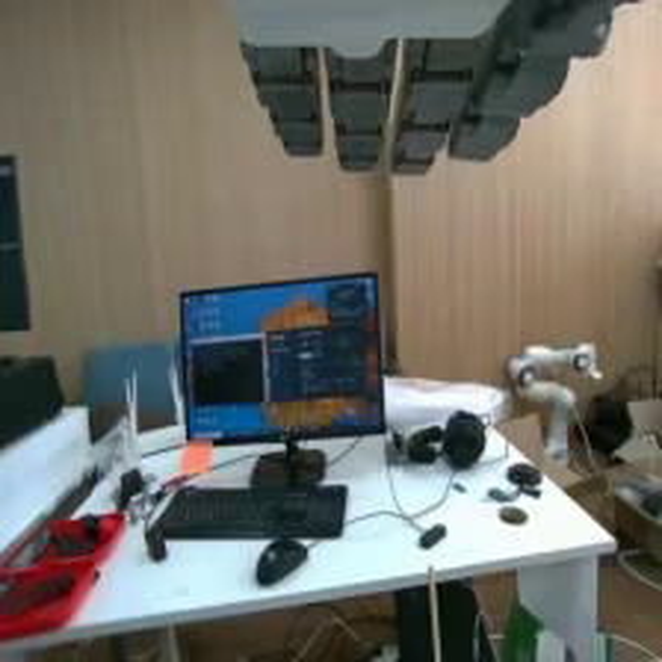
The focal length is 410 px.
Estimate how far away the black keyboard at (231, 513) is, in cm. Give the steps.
Actual span ≈ 43.1 cm
Edge pixels: (160, 515), (343, 511)
Apparent span = √((343 − 160)² + (515 − 511)²) = 183 px
Distance = focal length × actual span / apparent span = 410 × 43.1 / 183 = 96.6 cm
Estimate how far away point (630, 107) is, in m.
2.64
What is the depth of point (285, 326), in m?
1.08
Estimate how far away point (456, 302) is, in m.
2.63
